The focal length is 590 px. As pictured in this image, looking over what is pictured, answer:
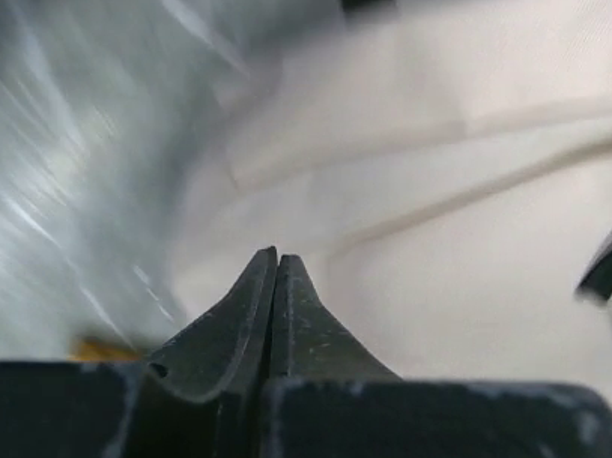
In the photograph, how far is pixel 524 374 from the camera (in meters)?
0.251

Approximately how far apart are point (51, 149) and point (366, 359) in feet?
0.676

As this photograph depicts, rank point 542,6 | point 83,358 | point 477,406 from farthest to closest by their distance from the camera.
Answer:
point 83,358 → point 542,6 → point 477,406

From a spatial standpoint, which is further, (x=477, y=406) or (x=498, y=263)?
(x=498, y=263)

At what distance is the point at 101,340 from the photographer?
0.265 m

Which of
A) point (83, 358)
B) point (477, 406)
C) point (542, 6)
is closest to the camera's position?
point (477, 406)

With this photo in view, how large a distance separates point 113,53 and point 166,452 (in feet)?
0.754

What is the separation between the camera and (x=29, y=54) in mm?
236

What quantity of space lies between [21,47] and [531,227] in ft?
0.724

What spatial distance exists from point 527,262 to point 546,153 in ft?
0.146

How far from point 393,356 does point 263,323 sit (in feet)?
0.516

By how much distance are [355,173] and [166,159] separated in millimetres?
84

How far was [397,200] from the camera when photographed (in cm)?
23.7

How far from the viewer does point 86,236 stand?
0.839 ft

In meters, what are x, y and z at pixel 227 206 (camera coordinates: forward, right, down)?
(0.245, -0.033, -0.010)

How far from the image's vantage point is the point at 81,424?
0.033 meters

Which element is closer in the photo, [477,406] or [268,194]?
[477,406]

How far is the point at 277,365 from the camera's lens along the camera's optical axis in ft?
0.265

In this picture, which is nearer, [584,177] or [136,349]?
[584,177]

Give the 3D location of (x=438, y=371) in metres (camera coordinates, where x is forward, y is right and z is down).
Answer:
(0.247, 0.055, 0.059)

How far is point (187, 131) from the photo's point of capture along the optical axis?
10.11 inches

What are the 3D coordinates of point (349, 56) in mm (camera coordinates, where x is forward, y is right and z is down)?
(242, 18, -72)

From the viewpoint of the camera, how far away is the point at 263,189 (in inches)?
9.55
